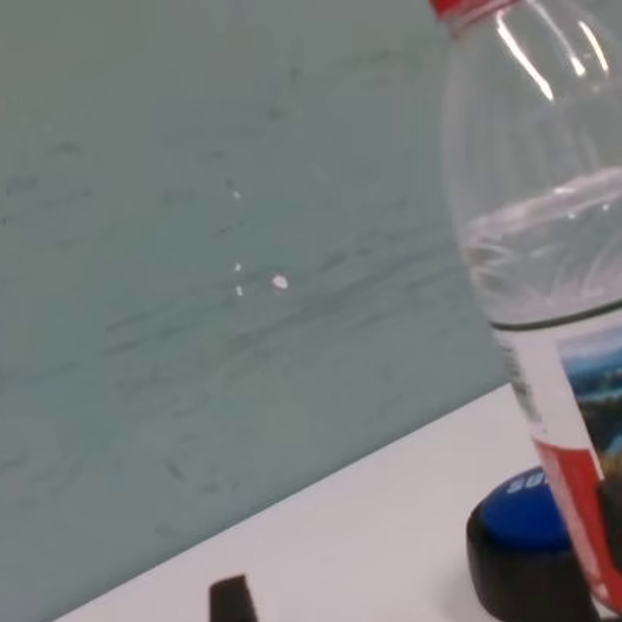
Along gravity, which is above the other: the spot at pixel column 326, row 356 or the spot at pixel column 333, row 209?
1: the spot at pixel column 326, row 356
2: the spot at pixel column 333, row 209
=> 2: the spot at pixel column 333, row 209
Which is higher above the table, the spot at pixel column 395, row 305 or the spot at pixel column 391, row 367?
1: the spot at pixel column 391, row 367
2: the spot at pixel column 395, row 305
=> 2: the spot at pixel column 395, row 305
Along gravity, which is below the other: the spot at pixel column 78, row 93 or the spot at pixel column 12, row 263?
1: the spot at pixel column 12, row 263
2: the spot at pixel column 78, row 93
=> 1: the spot at pixel column 12, row 263
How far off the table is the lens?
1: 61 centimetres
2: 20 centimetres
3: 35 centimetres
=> 2: 20 centimetres
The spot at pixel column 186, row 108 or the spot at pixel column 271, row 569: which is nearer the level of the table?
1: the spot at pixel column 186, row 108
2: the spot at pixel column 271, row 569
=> 2: the spot at pixel column 271, row 569
